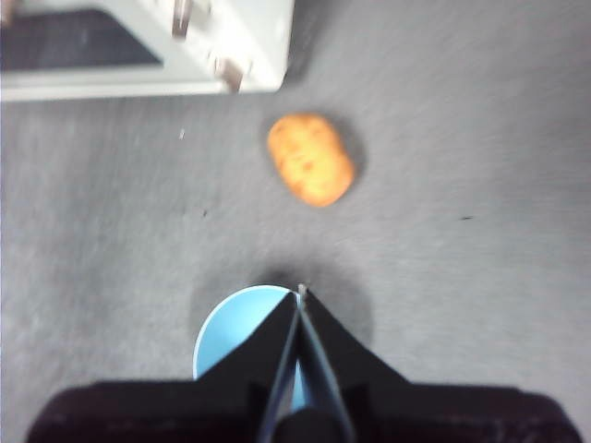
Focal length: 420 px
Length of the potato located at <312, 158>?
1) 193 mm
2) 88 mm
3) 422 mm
2
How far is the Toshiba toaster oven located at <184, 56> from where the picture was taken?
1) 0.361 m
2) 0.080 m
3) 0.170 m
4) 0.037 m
1
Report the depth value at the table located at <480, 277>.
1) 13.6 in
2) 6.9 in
1
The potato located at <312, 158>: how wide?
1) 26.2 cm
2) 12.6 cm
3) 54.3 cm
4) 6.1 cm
4
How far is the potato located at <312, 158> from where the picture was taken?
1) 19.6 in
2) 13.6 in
2
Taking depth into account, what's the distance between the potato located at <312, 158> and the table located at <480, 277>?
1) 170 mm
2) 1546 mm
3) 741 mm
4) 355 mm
1
